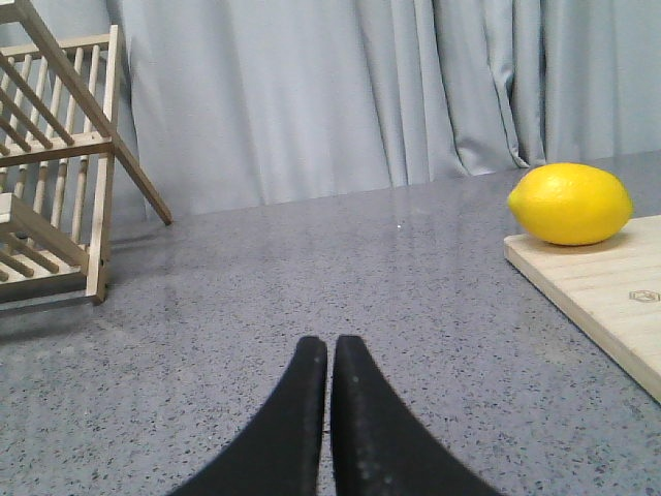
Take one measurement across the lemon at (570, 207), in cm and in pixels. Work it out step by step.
Actual size ≈ 6.2 cm
Edges: (570, 163), (570, 245)
Size in pixels = 245 - 163 = 82 px
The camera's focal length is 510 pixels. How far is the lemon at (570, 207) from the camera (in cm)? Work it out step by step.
Depth = focal length × actual size / size in pixels = 510 × 6.2 / 82 = 38.6 cm
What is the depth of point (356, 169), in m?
0.764
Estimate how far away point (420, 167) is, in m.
0.764
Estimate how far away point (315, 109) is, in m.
0.736
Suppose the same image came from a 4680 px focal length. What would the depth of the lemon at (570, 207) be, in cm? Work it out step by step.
Depth = focal length × actual size / size in pixels = 4680 × 6.2 / 82 = 353.9 cm
